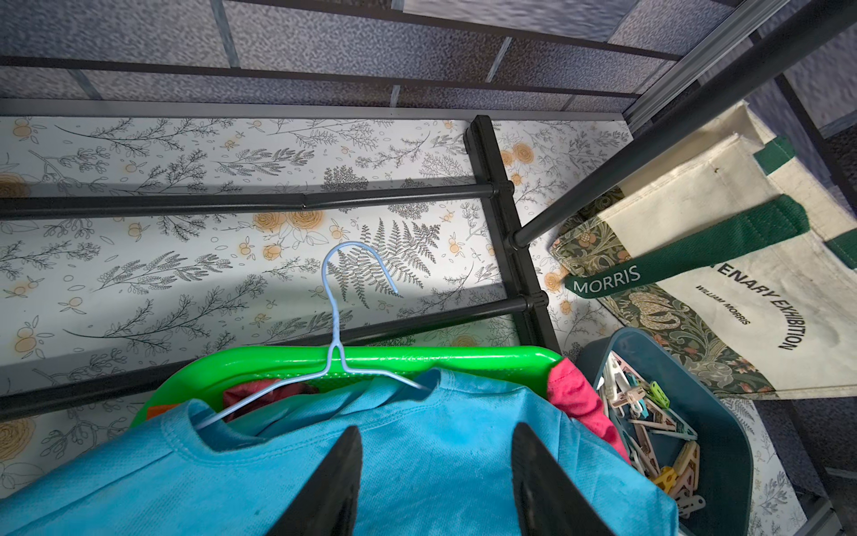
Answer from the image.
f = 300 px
how far to the green basket seen at x=417, y=360 from the fingertips approx. 16.5 cm
What about the blue t-shirt seen at x=278, y=483, within 9.1 cm of the jaw tips? nope
